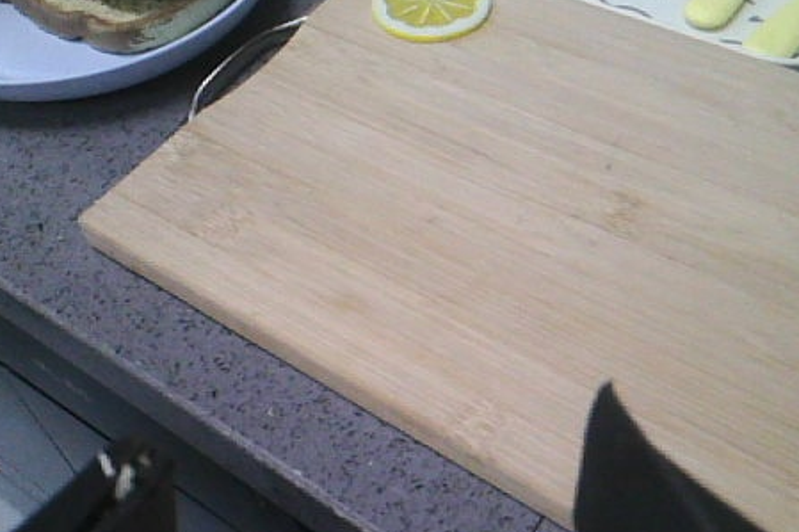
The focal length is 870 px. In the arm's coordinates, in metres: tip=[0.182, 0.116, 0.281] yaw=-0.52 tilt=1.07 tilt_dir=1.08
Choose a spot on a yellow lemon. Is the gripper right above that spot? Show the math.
Yellow lemon: at (426, 6)
Going straight down, the gripper lands: below the picture
Gap right in the picture ≈ 0.025 m
Gap up in the picture ≈ 0.325 m
Picture right, in the arm's axes = (cos(yaw), sin(yaw)) = (cos(-0.52), sin(-0.52)) = (0.868, -0.497)
Picture up, in the arm's axes = (-sin(yaw), cos(yaw)) = (0.497, 0.868)
Move = gap right · picture right + gap up · picture up = 0.025 · (0.868, -0.497) + 0.325 · (0.497, 0.868) = (0.183, 0.270) m
New position = tip + move = (0.182, 0.116) + (0.183, 0.270) = (0.365, 0.386) m
Distance to move = √(0.183² + 0.270²) = 0.326 m
Lined up (within 0.02 m)? 0.326 ≥ 0.02, so no
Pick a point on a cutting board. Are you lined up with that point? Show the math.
Cutting board: at (541, 207)
Going straight down, the gripper lands: below the picture
Gap right in the picture ≈ 0.063 m
Gap up in the picture ≈ 0.193 m
Picture right, in the arm's axes = (cos(yaw), sin(yaw)) = (cos(-0.52), sin(-0.52)) = (0.868, -0.497)
Picture up, in the arm's axes = (-sin(yaw), cos(yaw)) = (0.497, 0.868)
Move = gap right · picture right + gap up · picture up = 0.063 · (0.868, -0.497) + 0.193 · (0.497, 0.868) = (0.151, 0.136) m
New position = tip + move = (0.182, 0.116) + (0.151, 0.136) = (0.333, 0.252) m
Distance to move = √(0.151² + 0.136²) = 0.203 m
Lined up (within 0.02 m)? 0.203 ≥ 0.02, so no
